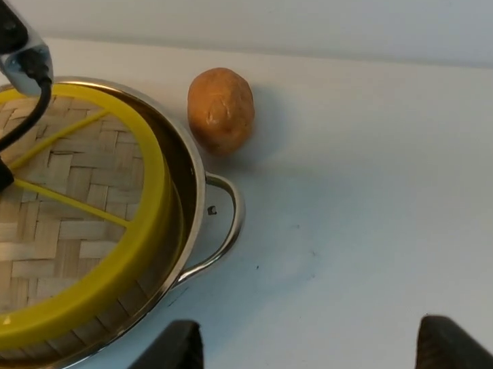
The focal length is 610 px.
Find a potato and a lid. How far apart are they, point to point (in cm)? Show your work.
Potato: pixel (218, 92), depth ≈ 54.5 cm
Lid: pixel (71, 228), depth ≈ 42.9 cm
Gap across the image ≈ 14.6 cm
Depth gap = 54.5 - 42.9 = 11.6 cm
Distance = √(gap across the image² + depth gap²) = √(14.6² + 11.6²) = 18.6 cm
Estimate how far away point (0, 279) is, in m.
0.41
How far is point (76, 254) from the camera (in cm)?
42.2
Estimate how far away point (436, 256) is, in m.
0.52
